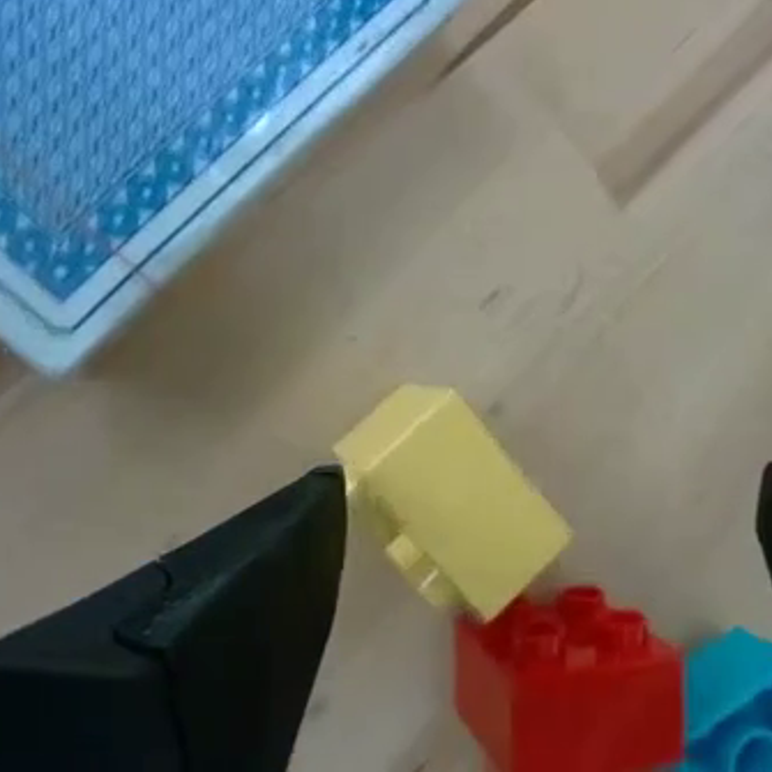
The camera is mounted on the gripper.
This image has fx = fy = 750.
- Should I tell a person facing the camera to turn to their left from the yellow block at pixel 473,531 to find the small blue block at pixel 754,715?
- Yes
- Suppose a gust pushed the small blue block at pixel 754,715 leftward in the camera's view. Would that bring it nearer to the yellow block at pixel 473,531 side to side?
- Yes
- Compared with the right side of the image, does the left side show less or more of the red block at pixel 570,701?
- Less
